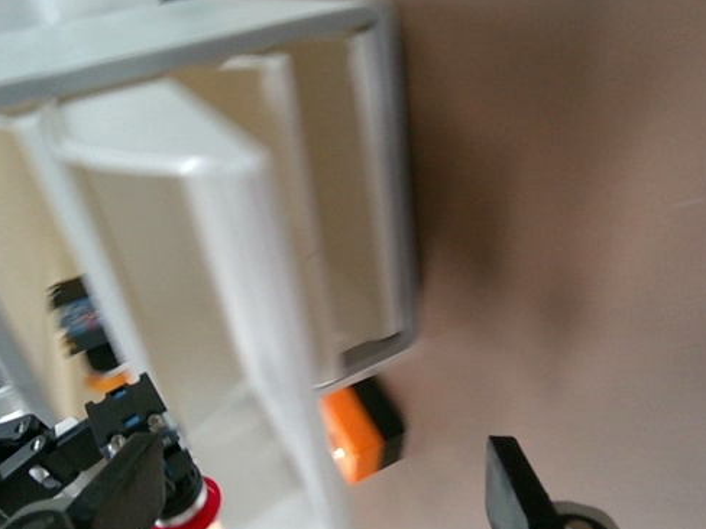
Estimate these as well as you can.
1. The spot at pixel (259, 295) to pixel (690, 359), how far? Reply in plain English.
The spot at pixel (259, 295) and pixel (690, 359) sit about 19.1cm from each other.
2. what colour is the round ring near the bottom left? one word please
red
3. What's the distance to pixel (690, 359) from the camera position? Reply in plain English.
Pixel (690, 359) sits 24.3cm from the camera.
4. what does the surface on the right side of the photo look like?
it's a plain, smooth brownish surface with some soft shadows.
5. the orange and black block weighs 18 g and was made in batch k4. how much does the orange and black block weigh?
18 g
6. Which of pixel (420, 347) or pixel (470, 242) is the shorter distance from the camera? Reply in plain English.
Of pixel (420, 347) and pixel (470, 242), the camera is closer to pixel (470, 242).
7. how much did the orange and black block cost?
can't tell from the photo
8. Does the spot at pixel (259, 295) fall at a range of less than 10cm from the camera?
no
